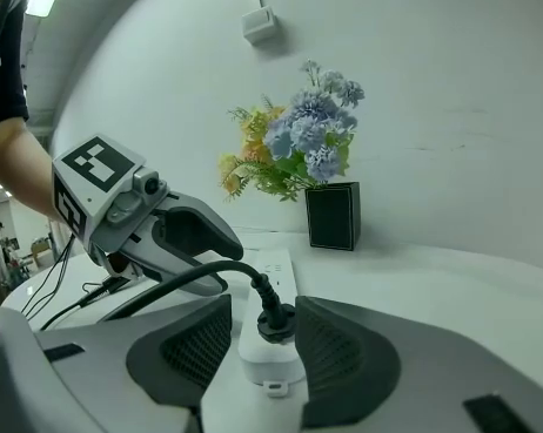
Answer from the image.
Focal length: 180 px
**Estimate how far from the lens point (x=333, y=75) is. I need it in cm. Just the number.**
21.0

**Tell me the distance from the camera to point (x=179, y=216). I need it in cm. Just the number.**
19.1

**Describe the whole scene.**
Two grippers reach over a white table, and the nearer one has its jaws around a black plug on a white power strip. The other gripper has black and white square markers on it, and part of a person's arm shows behind it. Blue and yellow flowers in a black pot stand near a pale wall.

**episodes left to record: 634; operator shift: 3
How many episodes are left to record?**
634 episodes

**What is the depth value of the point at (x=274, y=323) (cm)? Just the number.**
12.6

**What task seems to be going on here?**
Plugging in or unplugging a cable

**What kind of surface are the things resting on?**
They are resting on a white tabletop.

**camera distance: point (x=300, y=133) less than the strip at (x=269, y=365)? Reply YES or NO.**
NO

